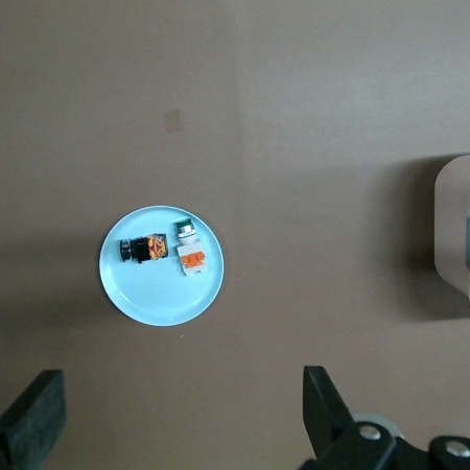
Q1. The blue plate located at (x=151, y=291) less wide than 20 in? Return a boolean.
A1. True

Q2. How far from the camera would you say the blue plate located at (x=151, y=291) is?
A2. 62.0 cm

